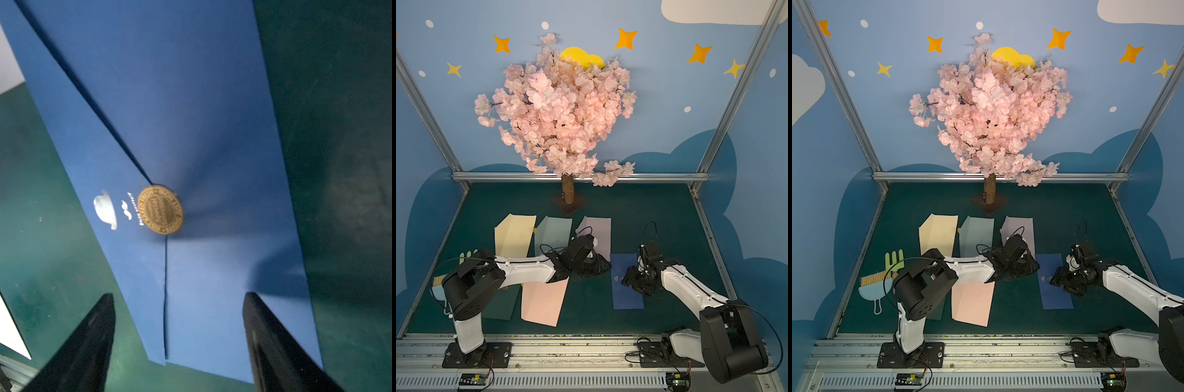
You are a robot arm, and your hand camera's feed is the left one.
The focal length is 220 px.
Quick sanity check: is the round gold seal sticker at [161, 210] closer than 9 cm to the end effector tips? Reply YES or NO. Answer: YES
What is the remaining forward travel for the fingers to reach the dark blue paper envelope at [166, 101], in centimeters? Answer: 3.2 cm
